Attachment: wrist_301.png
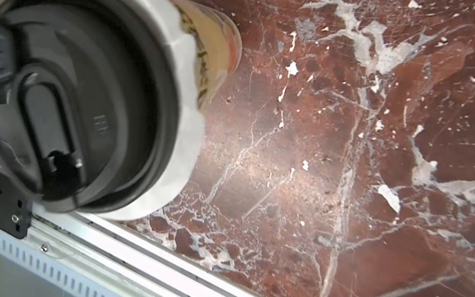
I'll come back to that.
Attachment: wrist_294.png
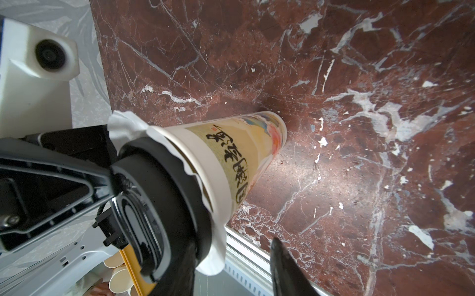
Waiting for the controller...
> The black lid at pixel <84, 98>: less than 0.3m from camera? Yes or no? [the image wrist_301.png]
yes
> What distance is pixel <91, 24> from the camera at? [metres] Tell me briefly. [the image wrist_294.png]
The camera is 0.476m from pixel <91, 24>.
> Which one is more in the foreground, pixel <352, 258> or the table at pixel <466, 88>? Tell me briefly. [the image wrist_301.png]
Closer: the table at pixel <466, 88>
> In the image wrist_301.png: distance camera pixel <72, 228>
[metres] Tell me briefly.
Depth: 0.392m.
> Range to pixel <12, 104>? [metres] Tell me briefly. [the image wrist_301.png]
I'd estimate 0.119m.
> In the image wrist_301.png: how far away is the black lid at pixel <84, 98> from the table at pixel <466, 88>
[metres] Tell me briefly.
About 0.268m.
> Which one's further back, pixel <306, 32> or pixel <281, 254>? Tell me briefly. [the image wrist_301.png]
Looks like pixel <281, 254>.
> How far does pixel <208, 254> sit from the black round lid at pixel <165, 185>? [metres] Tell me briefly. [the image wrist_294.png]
Approximately 0.046m.
